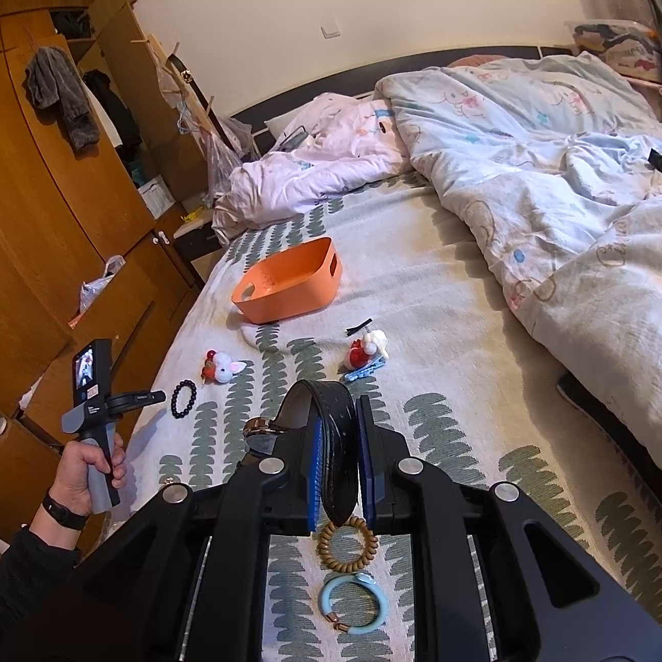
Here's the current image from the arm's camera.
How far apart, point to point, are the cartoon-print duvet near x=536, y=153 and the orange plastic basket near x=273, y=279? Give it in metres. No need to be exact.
0.74 metres
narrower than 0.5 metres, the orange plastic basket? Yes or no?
Yes
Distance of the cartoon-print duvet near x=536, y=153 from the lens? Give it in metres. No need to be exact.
0.61 metres
